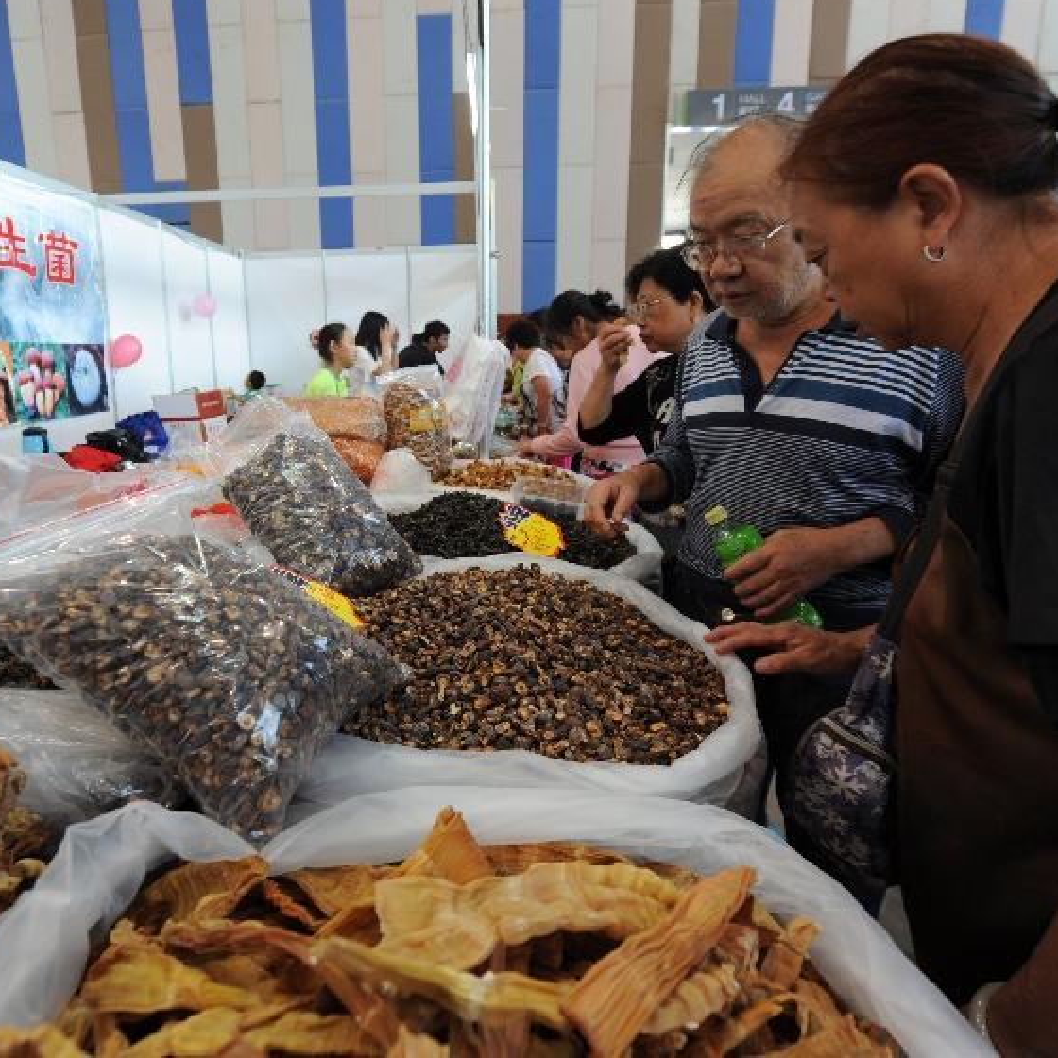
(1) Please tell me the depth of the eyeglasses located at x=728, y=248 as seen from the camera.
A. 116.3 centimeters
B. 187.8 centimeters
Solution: A. 116.3 centimeters
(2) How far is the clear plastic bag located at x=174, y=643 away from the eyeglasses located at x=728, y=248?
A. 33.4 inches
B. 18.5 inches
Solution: A. 33.4 inches
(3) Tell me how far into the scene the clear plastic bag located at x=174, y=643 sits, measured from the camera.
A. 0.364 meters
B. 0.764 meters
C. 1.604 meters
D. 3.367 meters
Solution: B. 0.764 meters
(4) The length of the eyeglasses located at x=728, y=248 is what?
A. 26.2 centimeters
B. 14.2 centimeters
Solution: B. 14.2 centimeters
